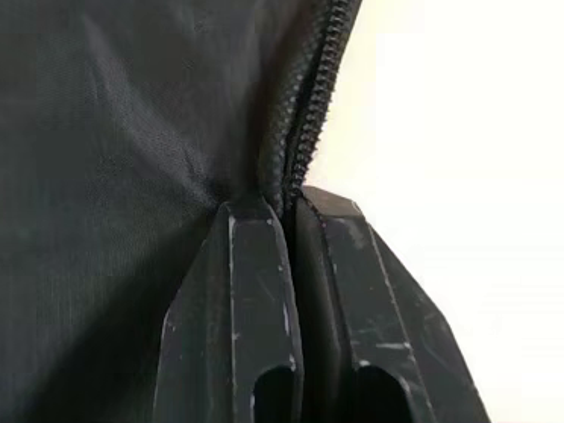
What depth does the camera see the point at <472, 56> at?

Approximately 4.7 inches

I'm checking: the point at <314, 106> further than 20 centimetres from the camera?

No

